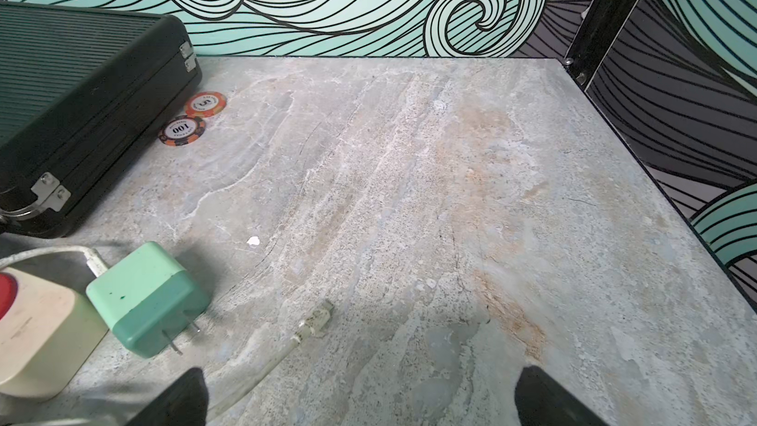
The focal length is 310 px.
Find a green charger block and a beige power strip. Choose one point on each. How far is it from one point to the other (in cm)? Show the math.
Green charger block: at (146, 297), depth ≈ 16.7 cm
Beige power strip: at (23, 358), depth ≈ 14.7 cm
Offset in the image plane ≈ 5.0 cm
Depth offset = 16.7 - 14.7 = 2.0 cm
Distance = √(offset in the image plane² + depth offset²) = √(5.0² + 2.0²) = 5.4 cm
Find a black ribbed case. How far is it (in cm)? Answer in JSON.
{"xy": [42, 91], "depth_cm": 21.2}
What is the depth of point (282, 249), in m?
0.219
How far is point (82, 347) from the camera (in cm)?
16.9
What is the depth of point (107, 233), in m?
0.220
